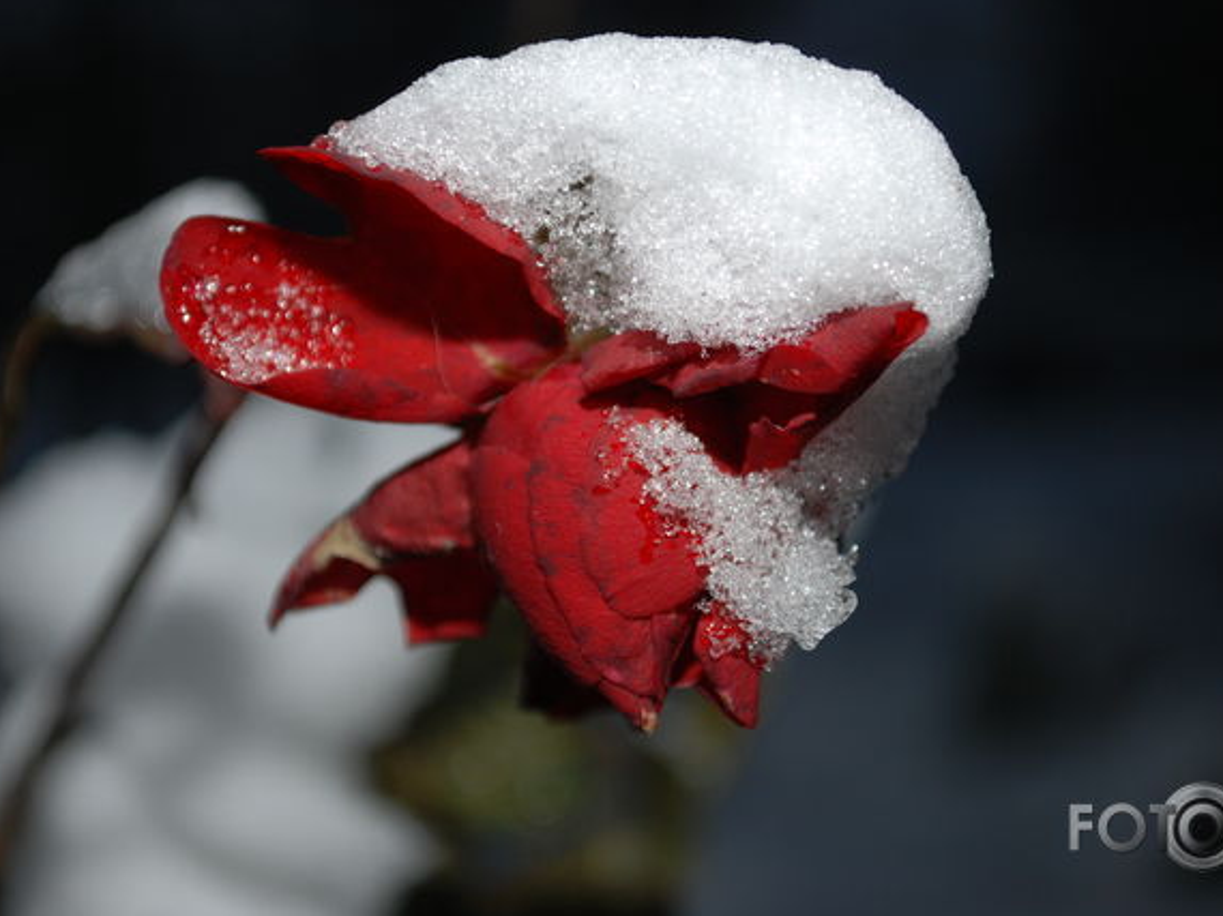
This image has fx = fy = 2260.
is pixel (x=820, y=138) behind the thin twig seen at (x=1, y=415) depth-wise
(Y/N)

N

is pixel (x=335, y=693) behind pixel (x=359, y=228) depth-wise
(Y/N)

Y

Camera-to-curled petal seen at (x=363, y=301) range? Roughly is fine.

20cm

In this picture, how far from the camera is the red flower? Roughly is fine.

19cm

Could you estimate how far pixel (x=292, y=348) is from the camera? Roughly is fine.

20cm

